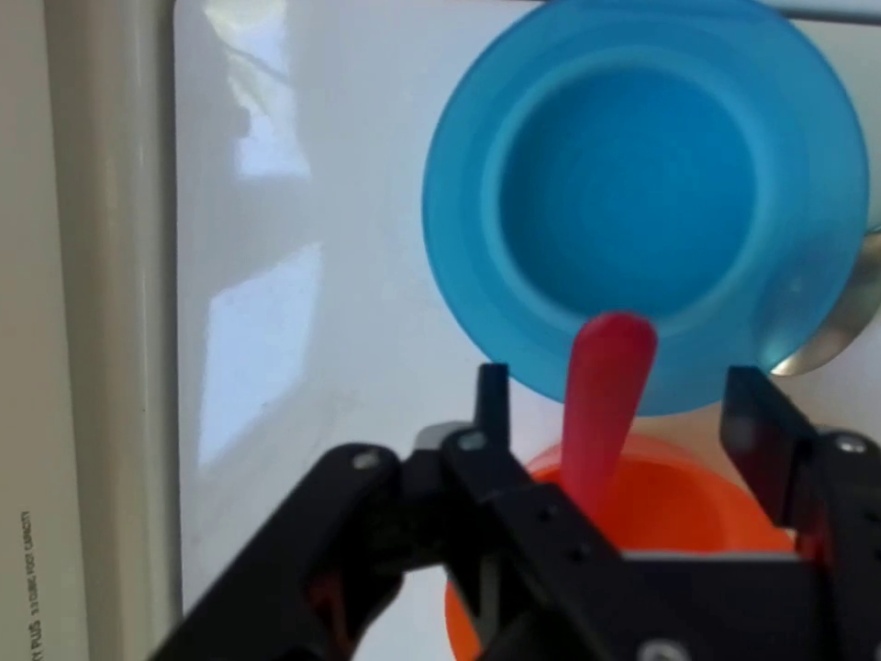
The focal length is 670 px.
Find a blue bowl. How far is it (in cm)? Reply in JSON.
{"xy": [647, 177], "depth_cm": 22.1}
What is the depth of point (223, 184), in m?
0.245
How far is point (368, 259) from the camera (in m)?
0.245
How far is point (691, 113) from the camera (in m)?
0.213
